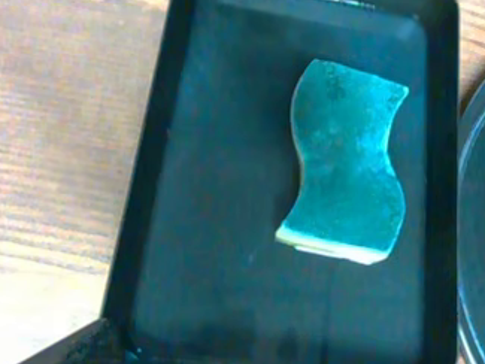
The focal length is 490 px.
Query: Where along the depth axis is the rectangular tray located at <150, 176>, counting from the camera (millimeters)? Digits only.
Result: 297
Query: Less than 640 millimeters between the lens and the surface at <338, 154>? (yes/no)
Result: Yes
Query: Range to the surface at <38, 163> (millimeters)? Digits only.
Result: 310
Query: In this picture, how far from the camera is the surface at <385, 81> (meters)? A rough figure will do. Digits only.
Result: 0.31
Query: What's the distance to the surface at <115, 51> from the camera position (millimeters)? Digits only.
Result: 332
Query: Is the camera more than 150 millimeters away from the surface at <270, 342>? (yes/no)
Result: Yes
